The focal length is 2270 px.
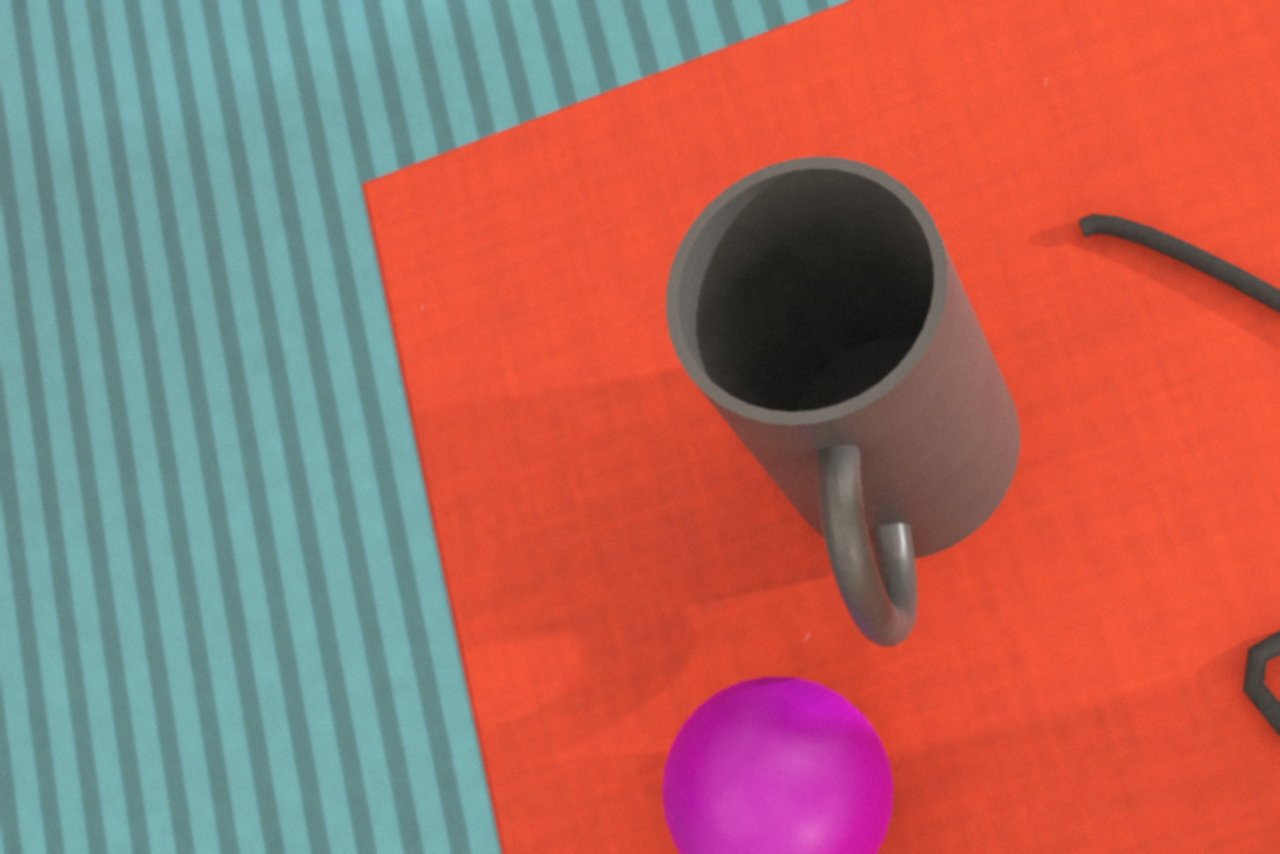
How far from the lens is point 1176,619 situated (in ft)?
1.877

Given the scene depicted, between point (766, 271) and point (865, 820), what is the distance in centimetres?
13.5

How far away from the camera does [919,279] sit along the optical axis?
0.566 metres

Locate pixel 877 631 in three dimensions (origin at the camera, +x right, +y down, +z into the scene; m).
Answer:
(0.055, 0.047, 0.525)

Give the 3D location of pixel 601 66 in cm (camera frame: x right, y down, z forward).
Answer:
(-2.4, -22.6, 142.1)

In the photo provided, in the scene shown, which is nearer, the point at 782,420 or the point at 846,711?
the point at 782,420

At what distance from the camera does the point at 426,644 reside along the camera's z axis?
1327 mm

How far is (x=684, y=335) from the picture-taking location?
51.7 centimetres

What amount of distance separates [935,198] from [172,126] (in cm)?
96.9

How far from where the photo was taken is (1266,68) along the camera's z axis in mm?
613

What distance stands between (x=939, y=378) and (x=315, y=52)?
41.14 inches

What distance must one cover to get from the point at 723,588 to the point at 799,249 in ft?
0.340

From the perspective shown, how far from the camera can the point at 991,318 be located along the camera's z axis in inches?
24.14

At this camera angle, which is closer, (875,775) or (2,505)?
(875,775)

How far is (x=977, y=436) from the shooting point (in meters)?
0.554

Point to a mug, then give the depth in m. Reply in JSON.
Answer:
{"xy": [823, 331], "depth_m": 0.601}

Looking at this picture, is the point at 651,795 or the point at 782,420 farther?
the point at 651,795

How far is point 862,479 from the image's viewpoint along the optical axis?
0.535 meters
